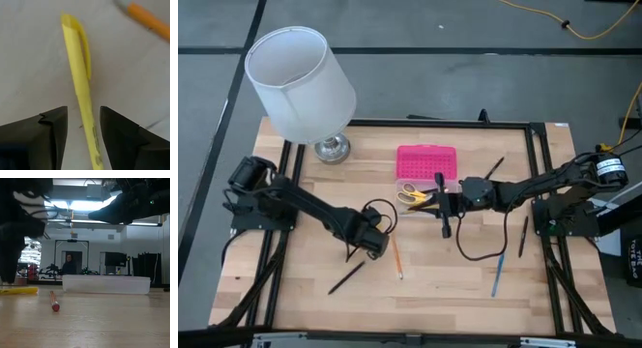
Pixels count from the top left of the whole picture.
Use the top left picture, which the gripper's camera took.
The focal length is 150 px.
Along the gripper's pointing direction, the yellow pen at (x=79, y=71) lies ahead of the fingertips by 0.027 metres.
